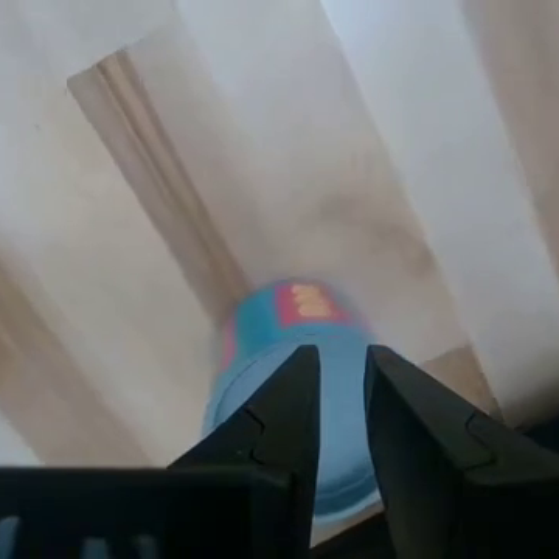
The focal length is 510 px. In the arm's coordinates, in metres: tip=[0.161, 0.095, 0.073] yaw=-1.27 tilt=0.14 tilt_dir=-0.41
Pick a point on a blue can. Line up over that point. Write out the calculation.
Blue can: at (295, 312)
Spot straight below the gripper: (318, 305)
Offset right in the image ≈ -0.006 m
Offset up in the image ≈ -0.003 m
Image right, in the arm's axes = (cos(yaw), sin(yaw)) = (cos(-1.27), sin(-1.27)) = (0.296, -0.955)
Image up, in the arm's axes = (-sin(yaw), cos(yaw)) = (0.955, 0.296)
Move = offset right × image right + offset up × image up = -0.006 × (0.296, -0.955) + (-0.003) × (0.955, 0.296) = (-0.005, 0.005) m
New position = tip + move = (0.161, 0.095) + (-0.005, 0.005) = (0.156, 0.100) m
Distance to move = √((-0.005)² + 0.005²) = 0.007 m
Lined up already (within 0.02 m)? 0.007 < 0.02, so yes
